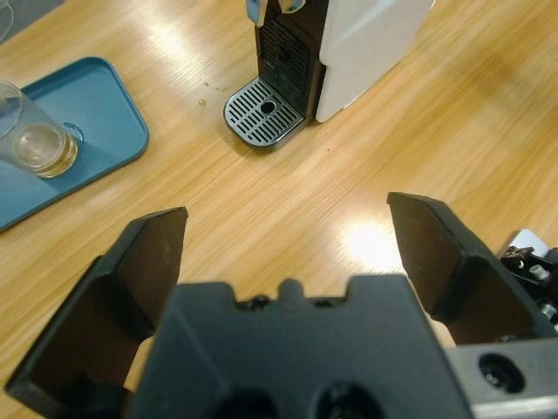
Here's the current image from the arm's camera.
(1) Estimate depth: the spot at pixel (x=83, y=289).
Solution: 68 millimeters.
(2) If you measured straight from the spot at pixel (x=85, y=130) to the spot at pixel (x=10, y=137) with a ruler, what would you get?
Solution: 96 millimeters.
(3) Say which is more distant from the camera: the spot at pixel (x=495, y=402) or the spot at pixel (x=10, y=137).
Solution: The spot at pixel (x=10, y=137).
(4) Compute the depth of the spot at pixel (x=81, y=53) in camera coordinates.
Solution: 355 millimeters.
